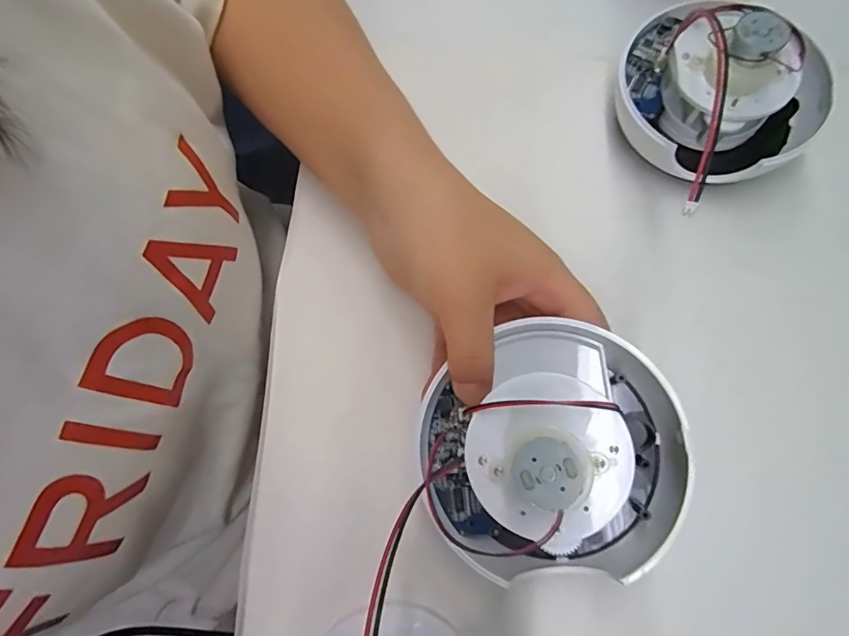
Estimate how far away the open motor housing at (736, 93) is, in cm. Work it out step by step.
Opposite edges: (626, 139), (814, 42)
Actual size ≈ 11.2 cm
Size in pixels = √((814 - 626)² + (139 - 42)²) = 212 px
Focal length ≈ 490 px
Depth = focal length · actual size / size in pixels = 490 · 11.2 / 212 = 25.9 cm
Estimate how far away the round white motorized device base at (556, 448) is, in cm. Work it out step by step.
Opposite edges: (419, 457), (692, 457)
Actual size ≈ 10.9 cm
Size in pixels = 692 - 419 = 273 px
Depth = focal length · actual size / size in pixels = 490 · 10.9 / 273 = 19.6 cm
